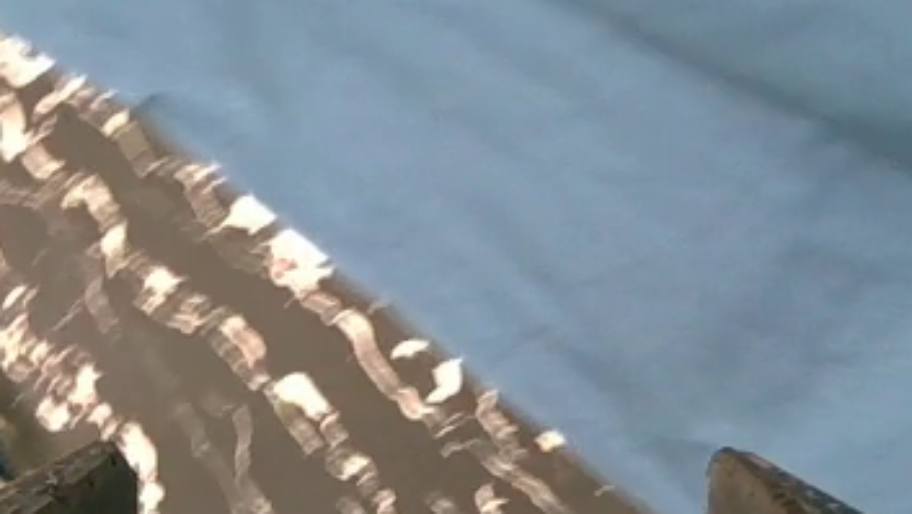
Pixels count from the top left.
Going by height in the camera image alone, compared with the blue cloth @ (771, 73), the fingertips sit lower.
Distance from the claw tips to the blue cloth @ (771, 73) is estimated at 19.8 cm.
